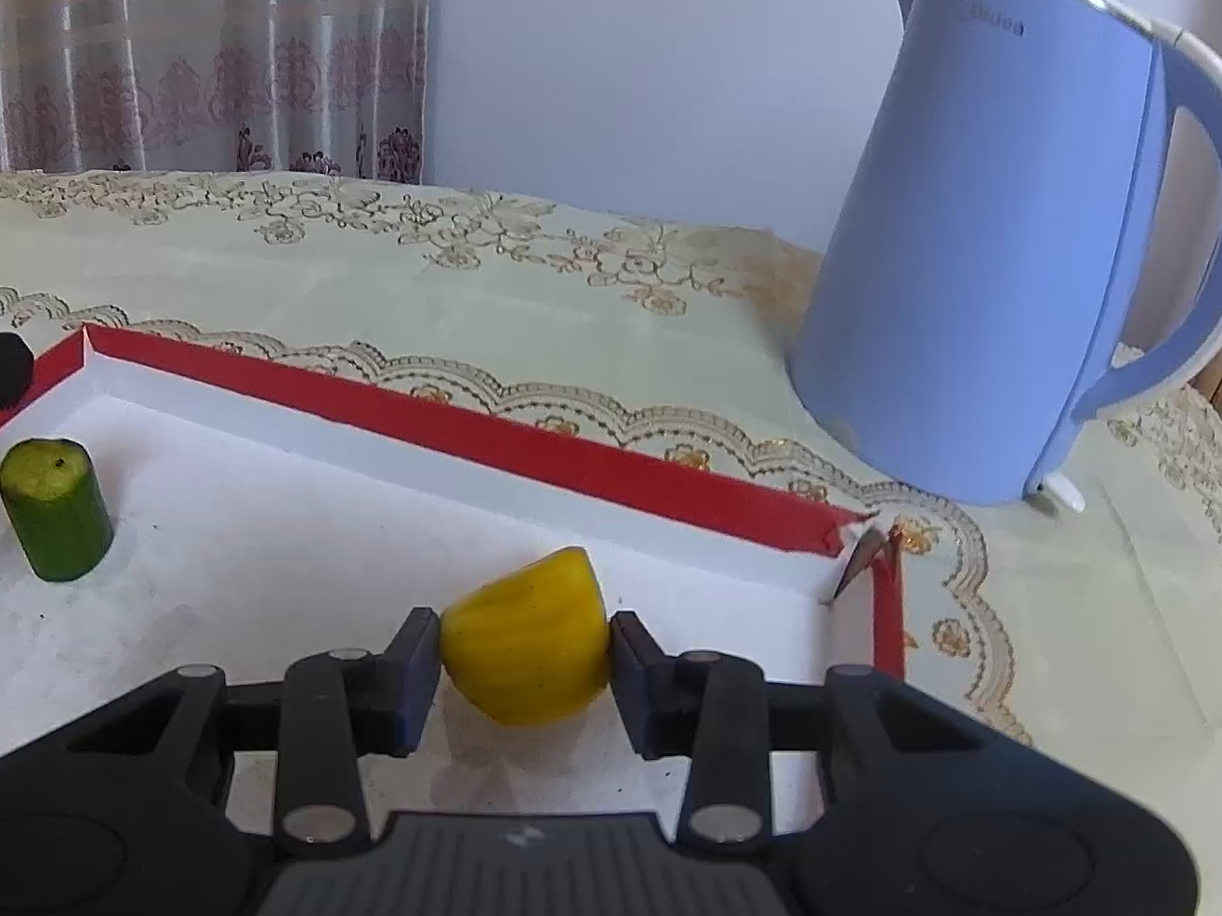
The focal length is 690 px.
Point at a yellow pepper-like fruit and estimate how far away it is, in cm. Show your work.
Position in the image: (525, 640)
Opposite edges: (457, 684), (605, 613)
Span in pixels = sqrt((605 - 457)^2 + (684 - 613)^2) = 164 px
Actual span ≈ 3.2 cm
Depth = focal length * actual span / span in pixels = 690 * 3.2 / 164 = 13.5 cm
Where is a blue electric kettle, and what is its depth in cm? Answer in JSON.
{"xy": [959, 334], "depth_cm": 23.5}
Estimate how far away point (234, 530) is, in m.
0.214
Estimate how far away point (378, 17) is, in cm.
104.6
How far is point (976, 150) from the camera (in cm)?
20.2
